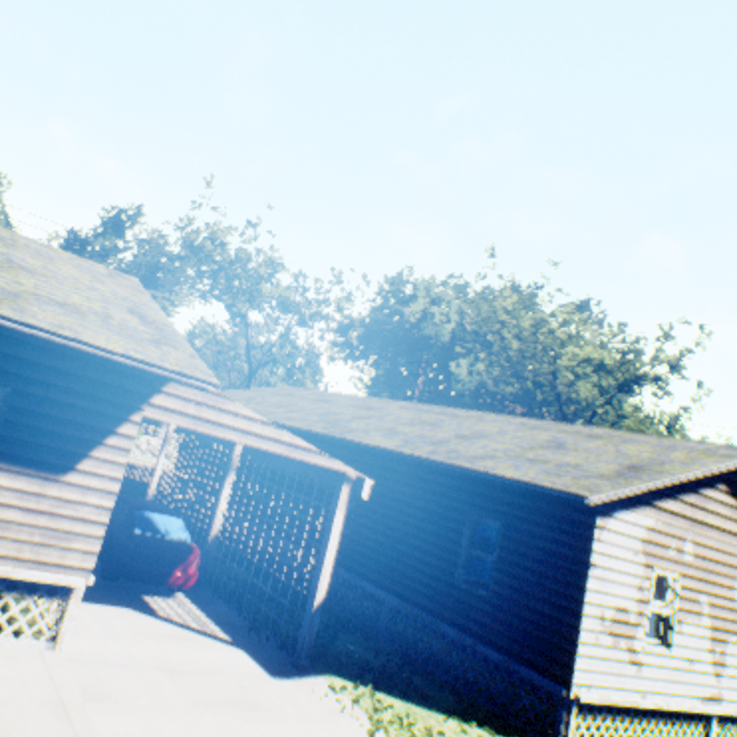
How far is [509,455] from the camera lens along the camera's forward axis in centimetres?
1573

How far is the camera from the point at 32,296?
9203mm

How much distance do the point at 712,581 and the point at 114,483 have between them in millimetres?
13372

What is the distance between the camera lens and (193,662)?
37.0 feet

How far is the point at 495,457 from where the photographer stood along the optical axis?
50.8 ft

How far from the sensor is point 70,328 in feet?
28.4

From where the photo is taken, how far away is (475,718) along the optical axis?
13.6m

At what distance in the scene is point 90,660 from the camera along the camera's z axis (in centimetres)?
990

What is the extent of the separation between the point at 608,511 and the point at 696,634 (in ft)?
13.6

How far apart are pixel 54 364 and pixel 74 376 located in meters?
0.37

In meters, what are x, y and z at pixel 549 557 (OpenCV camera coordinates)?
(3.46, 3.65, 14.16)

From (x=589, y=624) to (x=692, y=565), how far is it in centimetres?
368

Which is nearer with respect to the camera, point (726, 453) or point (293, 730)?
point (293, 730)

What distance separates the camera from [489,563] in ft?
88.0

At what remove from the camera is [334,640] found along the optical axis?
15583mm

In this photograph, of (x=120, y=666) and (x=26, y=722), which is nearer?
(x=26, y=722)

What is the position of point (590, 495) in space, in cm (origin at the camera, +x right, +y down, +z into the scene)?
(381, 213, 1247)

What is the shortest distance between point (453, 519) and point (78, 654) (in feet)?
29.5

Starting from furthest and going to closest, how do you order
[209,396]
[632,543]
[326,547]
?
[632,543]
[326,547]
[209,396]

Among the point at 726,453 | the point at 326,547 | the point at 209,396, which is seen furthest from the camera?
the point at 726,453

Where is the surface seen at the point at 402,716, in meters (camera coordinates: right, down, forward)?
(0.43, 5.86, 12.11)

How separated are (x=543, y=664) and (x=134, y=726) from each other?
818 cm

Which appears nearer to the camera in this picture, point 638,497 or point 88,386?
point 88,386
